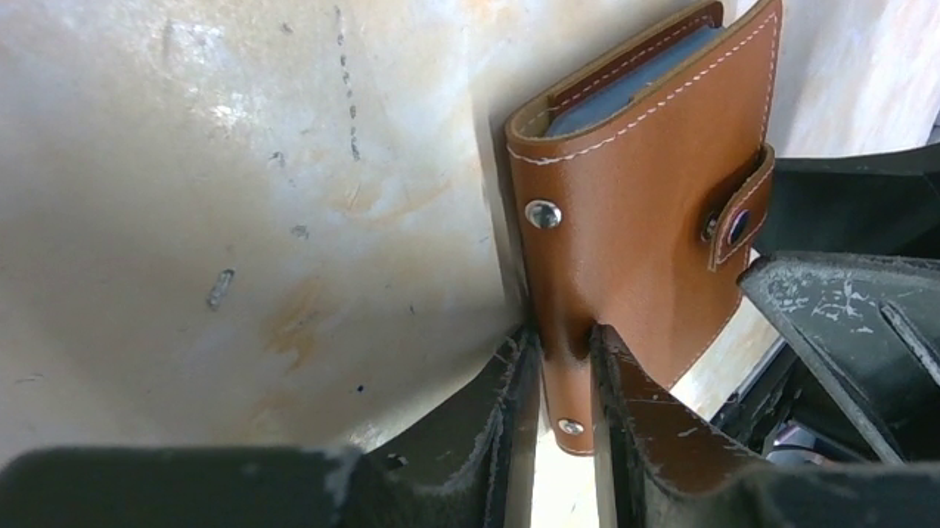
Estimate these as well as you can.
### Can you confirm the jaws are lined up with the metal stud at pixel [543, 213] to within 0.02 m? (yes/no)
No

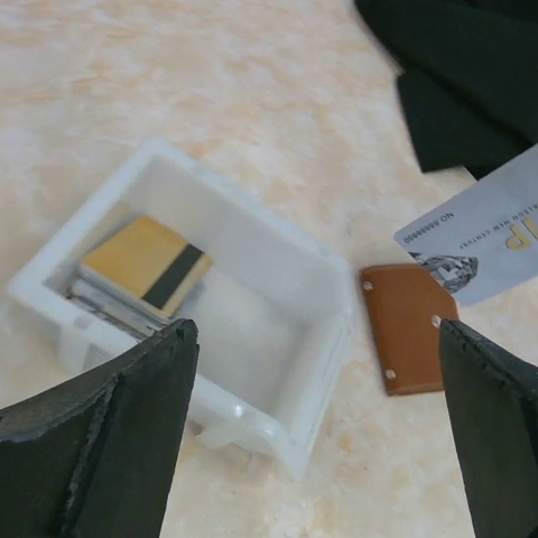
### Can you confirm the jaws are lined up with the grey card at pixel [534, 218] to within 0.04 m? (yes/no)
No

